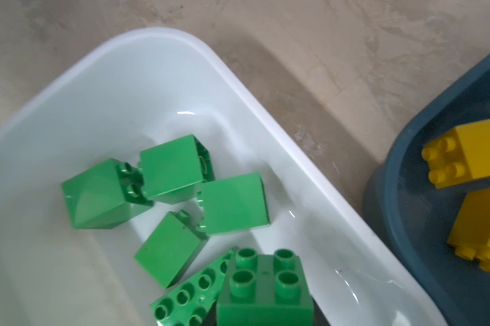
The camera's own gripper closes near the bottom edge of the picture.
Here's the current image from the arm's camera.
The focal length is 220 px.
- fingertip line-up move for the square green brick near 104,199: left: 105 millimetres, up: 17 millimetres
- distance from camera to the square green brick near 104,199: 144 millimetres
